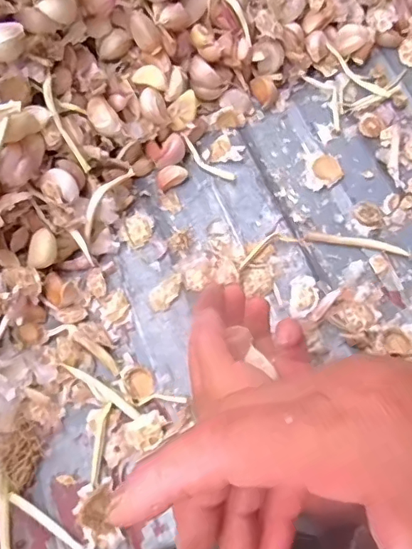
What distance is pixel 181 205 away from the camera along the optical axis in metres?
0.42

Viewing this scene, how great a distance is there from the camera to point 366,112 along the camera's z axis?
448mm

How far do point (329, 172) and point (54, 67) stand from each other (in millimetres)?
225

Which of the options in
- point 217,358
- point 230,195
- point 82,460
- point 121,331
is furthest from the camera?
point 230,195

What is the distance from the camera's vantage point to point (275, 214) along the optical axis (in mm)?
416

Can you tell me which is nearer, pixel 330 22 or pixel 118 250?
pixel 118 250

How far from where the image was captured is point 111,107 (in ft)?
1.30

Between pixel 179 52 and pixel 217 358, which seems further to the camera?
pixel 179 52

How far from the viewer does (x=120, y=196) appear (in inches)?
16.17

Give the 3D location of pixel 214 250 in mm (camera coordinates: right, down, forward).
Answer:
(6, -18, 401)

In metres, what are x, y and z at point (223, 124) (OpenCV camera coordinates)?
(0.015, -0.127, 0.448)

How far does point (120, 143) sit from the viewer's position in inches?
16.21

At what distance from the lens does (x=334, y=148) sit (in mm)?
440

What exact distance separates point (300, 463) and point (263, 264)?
26.9 cm

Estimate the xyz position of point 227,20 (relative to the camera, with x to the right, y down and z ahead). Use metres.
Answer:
(0.017, -0.205, 0.428)

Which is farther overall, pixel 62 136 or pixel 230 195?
pixel 230 195

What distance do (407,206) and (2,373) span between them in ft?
1.05

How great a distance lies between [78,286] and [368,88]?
0.30 m

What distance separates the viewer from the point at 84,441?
345 millimetres

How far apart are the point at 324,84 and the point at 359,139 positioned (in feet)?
0.19

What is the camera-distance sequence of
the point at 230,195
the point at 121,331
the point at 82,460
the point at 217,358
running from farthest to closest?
the point at 230,195 → the point at 121,331 → the point at 82,460 → the point at 217,358

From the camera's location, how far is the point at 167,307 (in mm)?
380

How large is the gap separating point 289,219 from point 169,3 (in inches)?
7.37
